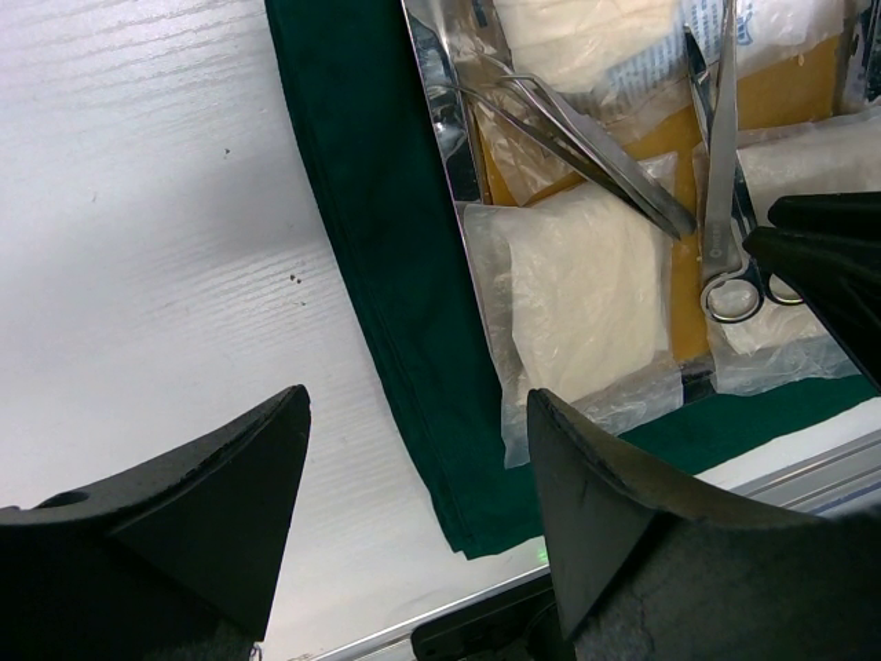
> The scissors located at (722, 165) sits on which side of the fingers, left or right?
Right, that's it.
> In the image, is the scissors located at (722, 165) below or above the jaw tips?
The scissors located at (722, 165) appears above the jaw tips in the image.
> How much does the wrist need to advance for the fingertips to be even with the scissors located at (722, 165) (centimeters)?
11.3 centimeters from the fingertips.
